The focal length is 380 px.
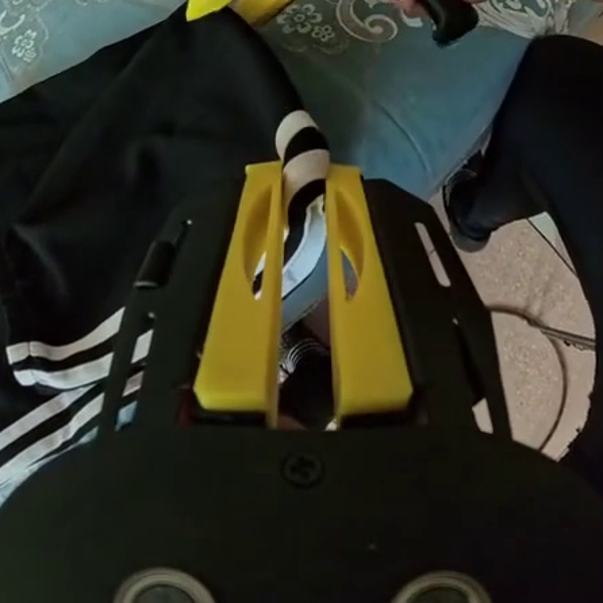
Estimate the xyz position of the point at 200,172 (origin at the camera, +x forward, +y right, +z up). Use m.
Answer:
(0.270, -0.077, 0.095)

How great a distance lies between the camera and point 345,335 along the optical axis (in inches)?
3.11

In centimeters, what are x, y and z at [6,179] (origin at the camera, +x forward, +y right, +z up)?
(30.3, -30.2, 10.0)

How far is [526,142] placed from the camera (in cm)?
32.4

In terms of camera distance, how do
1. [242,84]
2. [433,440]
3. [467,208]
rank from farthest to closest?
[467,208] → [242,84] → [433,440]

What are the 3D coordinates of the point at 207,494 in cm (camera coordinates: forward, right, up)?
(5.5, -1.4, -3.0)

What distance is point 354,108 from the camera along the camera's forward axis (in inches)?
11.30

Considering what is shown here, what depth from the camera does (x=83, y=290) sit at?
282 mm

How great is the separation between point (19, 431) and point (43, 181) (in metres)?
0.23

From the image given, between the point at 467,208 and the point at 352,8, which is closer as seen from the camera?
the point at 352,8

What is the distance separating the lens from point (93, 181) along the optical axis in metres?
0.28

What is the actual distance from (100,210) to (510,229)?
897 millimetres

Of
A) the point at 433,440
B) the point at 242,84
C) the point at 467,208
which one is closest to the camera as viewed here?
the point at 433,440

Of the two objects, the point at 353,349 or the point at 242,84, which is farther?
the point at 242,84

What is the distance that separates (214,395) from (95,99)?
1.104ft

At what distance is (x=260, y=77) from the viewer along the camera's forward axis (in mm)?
251

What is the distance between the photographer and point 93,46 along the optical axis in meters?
0.32

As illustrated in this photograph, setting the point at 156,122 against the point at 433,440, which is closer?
the point at 433,440

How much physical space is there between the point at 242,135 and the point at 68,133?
182 millimetres

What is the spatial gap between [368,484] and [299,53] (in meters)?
0.34

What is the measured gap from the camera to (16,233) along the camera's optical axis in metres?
0.28

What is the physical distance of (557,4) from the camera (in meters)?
0.27

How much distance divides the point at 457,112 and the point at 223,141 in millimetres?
213
